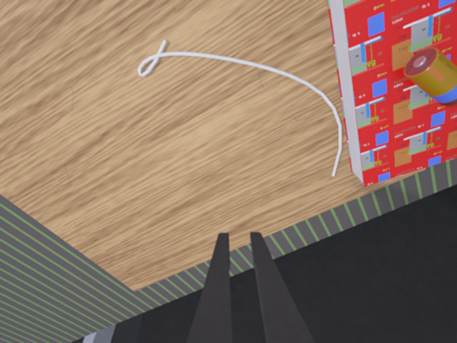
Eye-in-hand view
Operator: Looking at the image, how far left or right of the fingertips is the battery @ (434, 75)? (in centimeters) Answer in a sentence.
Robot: The lateral offset of the battery @ (434, 75) from the gripper fingertips is 15.9cm right.
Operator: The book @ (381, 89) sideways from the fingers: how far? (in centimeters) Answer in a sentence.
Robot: The horizontal offset in the image from the tool tip to the book @ (381, 89) is 13.7cm right.
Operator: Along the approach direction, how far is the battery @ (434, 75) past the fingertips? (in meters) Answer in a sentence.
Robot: Measured along the approach axis, the fingertips are short of the battery @ (434, 75) by 0.102m.
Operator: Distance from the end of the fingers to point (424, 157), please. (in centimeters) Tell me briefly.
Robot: The distance from the fingertips to point (424, 157) is 24.5cm.
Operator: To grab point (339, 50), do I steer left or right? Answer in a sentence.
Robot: To line up with point (339, 50), the gripper must shift right.
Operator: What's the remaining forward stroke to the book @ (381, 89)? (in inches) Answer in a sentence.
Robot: Counting only the direction the gripper points, the book @ (381, 89) is ahead of the jaw tips by 5.0in.
